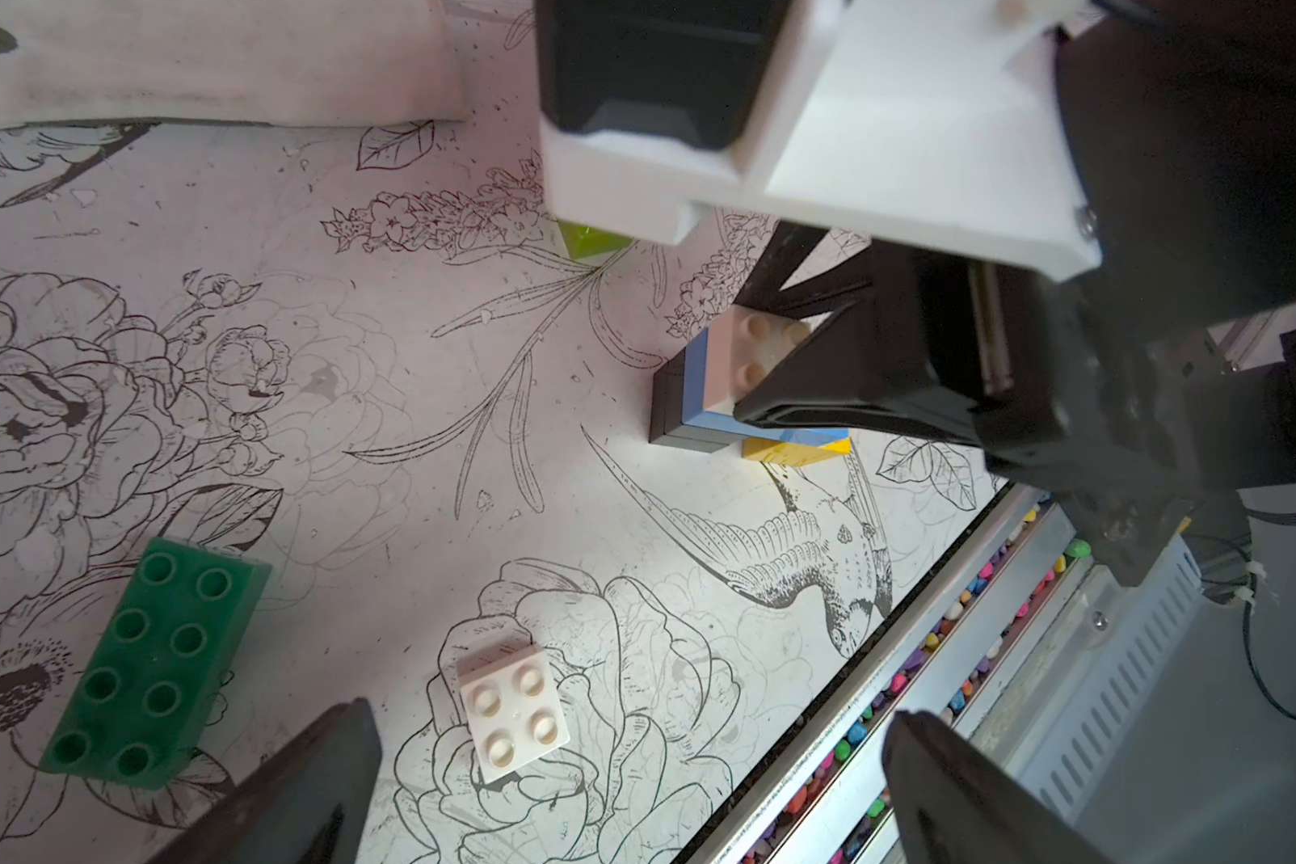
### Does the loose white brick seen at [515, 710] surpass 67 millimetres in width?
Nope.

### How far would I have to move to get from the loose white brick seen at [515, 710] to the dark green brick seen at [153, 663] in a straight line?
Approx. 10.9 centimetres.

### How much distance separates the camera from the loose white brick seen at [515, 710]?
Approx. 19.1 centimetres.

